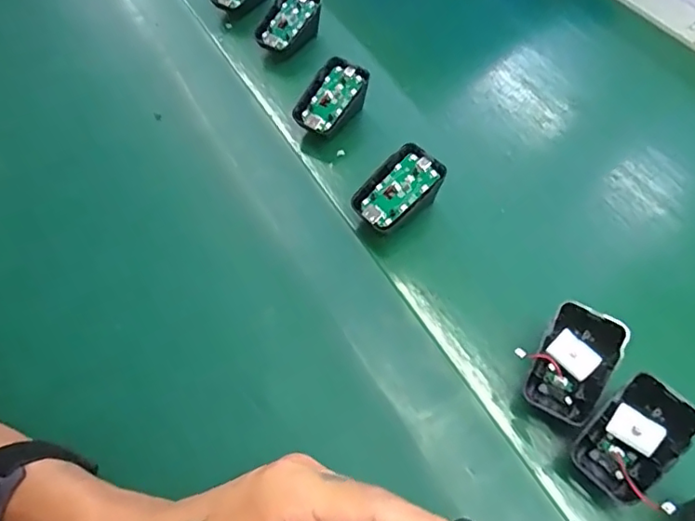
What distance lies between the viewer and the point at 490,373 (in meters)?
0.371

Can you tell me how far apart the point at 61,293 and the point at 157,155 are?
0.151 meters

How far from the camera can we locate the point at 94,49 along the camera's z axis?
616 millimetres

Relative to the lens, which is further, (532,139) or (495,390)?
(532,139)

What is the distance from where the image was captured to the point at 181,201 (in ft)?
1.620

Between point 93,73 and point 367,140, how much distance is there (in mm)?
319

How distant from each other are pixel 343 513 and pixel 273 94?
404 mm

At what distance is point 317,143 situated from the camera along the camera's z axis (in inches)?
19.18

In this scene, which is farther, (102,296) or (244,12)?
(244,12)

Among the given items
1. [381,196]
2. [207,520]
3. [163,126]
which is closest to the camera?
[207,520]

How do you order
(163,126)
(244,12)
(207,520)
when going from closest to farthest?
(207,520), (163,126), (244,12)

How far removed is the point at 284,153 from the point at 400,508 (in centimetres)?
32.2

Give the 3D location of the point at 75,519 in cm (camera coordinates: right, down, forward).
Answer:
(-12.1, 11.6, 24.3)

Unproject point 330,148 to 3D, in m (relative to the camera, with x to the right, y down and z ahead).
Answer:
(-0.015, -0.099, 0.479)

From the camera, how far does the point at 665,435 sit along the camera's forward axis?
324 mm

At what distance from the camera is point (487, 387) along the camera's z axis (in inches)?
14.35

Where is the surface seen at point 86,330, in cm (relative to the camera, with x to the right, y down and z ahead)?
(-23.8, 6.4, 49.3)

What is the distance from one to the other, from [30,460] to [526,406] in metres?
0.291

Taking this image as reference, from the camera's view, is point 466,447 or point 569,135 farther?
point 569,135

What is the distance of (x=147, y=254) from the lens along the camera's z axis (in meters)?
0.502

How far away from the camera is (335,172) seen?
468 millimetres

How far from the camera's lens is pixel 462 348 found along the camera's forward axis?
15.01 inches

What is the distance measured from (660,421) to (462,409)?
0.112 m
